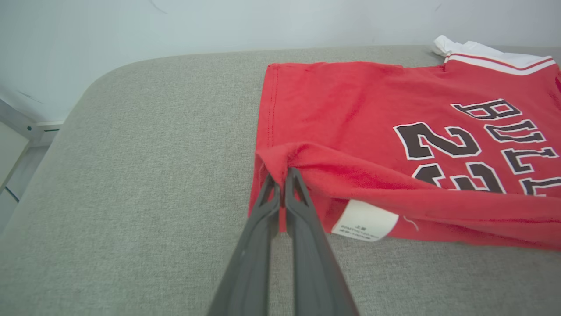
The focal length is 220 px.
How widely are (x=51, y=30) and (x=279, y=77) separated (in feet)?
1.69

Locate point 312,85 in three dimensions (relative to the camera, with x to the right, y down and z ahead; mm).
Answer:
(39, -78, 252)

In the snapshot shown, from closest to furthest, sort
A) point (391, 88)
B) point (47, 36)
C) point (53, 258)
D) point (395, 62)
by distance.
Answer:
point (53, 258), point (391, 88), point (395, 62), point (47, 36)

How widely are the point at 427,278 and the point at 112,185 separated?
27.8 centimetres

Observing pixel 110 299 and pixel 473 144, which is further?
pixel 473 144

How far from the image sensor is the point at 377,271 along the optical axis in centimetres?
15.2

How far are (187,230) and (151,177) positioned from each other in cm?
6.8

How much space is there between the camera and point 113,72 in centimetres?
33.0

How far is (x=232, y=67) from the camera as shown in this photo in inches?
11.79

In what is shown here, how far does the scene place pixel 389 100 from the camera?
23.7 cm

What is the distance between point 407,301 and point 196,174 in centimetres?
19.4

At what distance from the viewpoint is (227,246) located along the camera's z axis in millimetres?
165

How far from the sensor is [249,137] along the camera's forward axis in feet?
0.72

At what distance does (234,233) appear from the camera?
0.17 meters

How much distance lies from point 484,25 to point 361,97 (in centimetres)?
48.4

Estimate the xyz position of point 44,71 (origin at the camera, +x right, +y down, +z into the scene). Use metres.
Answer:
(-0.561, -0.193, 0.480)

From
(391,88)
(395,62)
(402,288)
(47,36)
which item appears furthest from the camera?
(47,36)

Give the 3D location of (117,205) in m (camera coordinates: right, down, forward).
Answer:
(-0.146, 0.049, 0.190)

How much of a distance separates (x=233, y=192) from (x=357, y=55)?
0.26 meters

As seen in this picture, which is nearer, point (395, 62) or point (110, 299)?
point (110, 299)

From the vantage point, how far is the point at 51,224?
0.614 feet

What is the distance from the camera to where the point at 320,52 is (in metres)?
0.32

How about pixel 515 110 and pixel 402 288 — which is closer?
pixel 402 288
